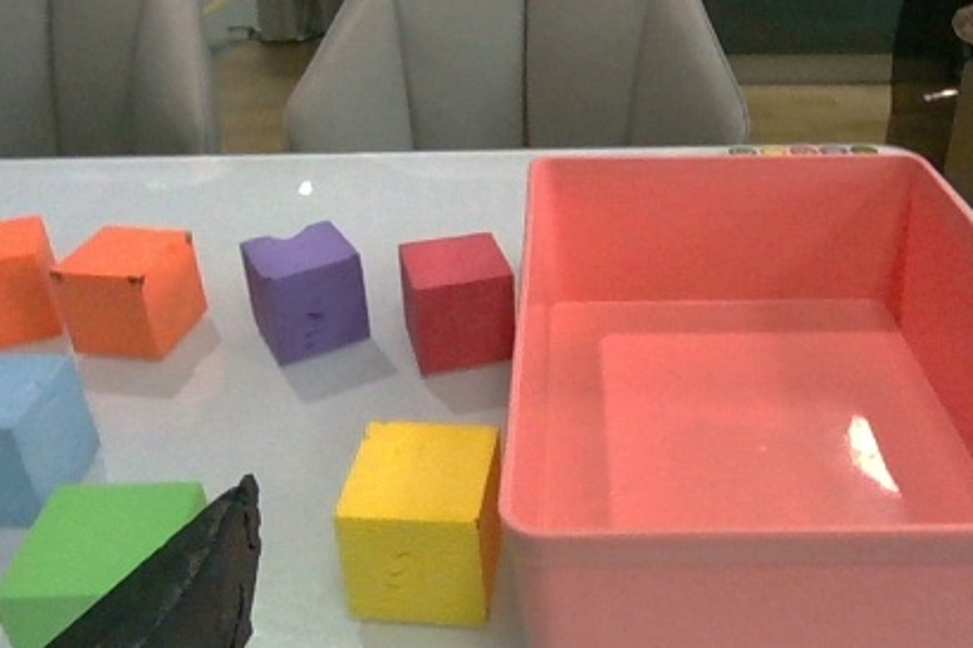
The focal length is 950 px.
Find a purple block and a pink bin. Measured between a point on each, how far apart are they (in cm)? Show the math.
Purple block: at (304, 276), depth ≈ 56.3 cm
Pink bin: at (800, 399), depth ≈ 54.5 cm
Gap across the image ≈ 29.9 cm
Depth gap = 56.3 - 54.5 = 1.8 cm
Straight-line distance = sqrt(gap across the image^2 + depth gap^2) = sqrt(29.9^2 + 1.8^2) = 30.0 cm
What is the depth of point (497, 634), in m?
0.408
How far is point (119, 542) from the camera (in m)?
0.368
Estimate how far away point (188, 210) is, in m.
0.785
